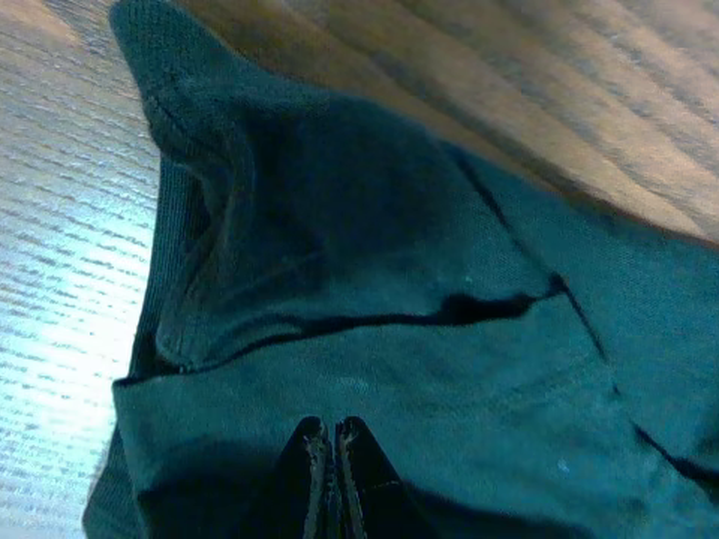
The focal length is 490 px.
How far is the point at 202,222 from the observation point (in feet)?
0.393

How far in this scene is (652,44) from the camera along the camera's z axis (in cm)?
13.5

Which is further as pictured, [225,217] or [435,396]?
[435,396]

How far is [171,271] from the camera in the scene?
0.400ft

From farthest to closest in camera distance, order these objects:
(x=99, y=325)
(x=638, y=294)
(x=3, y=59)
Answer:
(x=638, y=294)
(x=99, y=325)
(x=3, y=59)

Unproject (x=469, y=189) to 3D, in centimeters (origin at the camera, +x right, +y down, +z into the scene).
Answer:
(2.9, -2.1, 13.0)

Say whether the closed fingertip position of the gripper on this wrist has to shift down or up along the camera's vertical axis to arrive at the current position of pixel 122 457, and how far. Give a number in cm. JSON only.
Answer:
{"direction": "down", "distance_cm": 2.0}

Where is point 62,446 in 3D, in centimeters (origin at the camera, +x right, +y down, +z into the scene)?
(-8.4, 5.0, 13.1)

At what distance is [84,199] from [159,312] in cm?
3.3

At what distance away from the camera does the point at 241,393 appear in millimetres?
131

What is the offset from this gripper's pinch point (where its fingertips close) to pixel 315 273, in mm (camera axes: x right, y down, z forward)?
(-6, -33, 32)

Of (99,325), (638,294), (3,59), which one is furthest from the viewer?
(638,294)

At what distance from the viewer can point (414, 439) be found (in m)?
0.147

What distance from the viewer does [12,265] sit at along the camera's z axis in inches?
4.55

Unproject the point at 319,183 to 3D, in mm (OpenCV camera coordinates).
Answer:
(-10, -22, 122)

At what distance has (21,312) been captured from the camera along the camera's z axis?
0.119m

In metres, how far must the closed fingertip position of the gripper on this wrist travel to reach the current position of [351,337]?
0.042

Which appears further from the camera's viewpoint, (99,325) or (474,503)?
(474,503)

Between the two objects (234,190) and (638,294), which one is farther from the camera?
(638,294)

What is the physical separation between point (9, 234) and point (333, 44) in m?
0.091

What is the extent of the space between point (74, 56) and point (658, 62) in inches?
5.91

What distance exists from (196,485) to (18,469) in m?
0.050

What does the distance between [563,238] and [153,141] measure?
0.114 metres

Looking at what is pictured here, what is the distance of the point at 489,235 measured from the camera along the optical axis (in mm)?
134

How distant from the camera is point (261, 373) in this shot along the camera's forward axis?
13.1 cm

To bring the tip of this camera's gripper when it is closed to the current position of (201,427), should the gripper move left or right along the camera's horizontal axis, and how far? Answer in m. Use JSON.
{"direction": "left", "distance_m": 0.037}

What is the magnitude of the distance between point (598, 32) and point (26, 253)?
0.158 m
